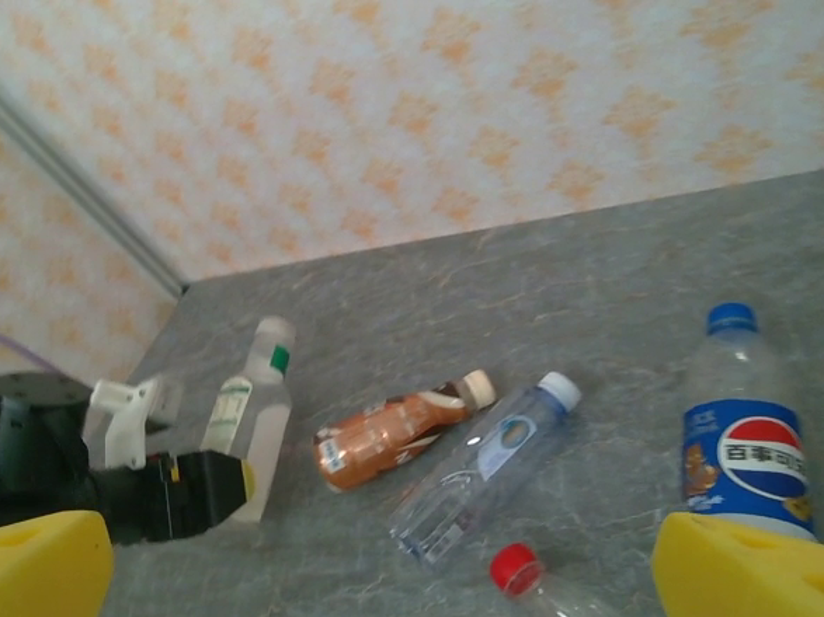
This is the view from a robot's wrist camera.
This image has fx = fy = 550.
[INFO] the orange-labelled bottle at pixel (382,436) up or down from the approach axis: down
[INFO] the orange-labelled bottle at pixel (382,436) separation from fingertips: 37 cm
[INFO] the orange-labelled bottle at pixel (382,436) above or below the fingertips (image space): above
